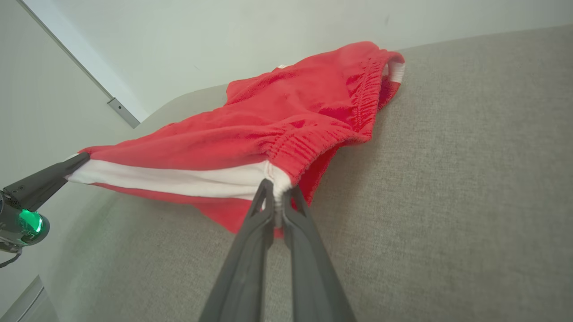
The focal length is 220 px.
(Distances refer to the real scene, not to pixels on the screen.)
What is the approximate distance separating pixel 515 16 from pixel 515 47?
9.33 inches

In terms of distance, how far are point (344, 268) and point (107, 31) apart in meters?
1.063

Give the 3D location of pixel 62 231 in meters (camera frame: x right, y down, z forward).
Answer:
(-0.362, 0.089, 0.340)

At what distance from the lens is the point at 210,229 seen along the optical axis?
194mm

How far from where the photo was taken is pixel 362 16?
0.421 metres

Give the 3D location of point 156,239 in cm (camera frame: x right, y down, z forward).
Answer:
(-13.0, 6.3, 21.7)

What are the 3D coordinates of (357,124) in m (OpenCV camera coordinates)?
(0.056, -0.043, 0.176)

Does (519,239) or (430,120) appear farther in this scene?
(430,120)

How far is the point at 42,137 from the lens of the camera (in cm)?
70.9

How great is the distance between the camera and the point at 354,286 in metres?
0.120

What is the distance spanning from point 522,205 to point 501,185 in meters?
0.015

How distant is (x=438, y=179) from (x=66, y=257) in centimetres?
43.7

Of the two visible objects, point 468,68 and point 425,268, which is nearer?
point 425,268

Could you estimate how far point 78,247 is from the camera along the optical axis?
0.938 ft

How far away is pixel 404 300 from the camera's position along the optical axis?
10.7 cm

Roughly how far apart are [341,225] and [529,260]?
0.091 metres

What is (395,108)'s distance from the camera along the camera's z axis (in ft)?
0.652

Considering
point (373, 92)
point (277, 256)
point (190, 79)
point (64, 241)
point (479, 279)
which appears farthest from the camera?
point (190, 79)

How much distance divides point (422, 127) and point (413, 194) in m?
0.065

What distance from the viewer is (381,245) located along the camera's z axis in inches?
5.02

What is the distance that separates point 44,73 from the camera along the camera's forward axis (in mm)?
682

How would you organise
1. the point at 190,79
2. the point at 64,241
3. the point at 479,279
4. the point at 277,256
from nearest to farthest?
1. the point at 479,279
2. the point at 277,256
3. the point at 64,241
4. the point at 190,79

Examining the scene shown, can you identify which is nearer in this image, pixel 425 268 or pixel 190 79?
pixel 425 268
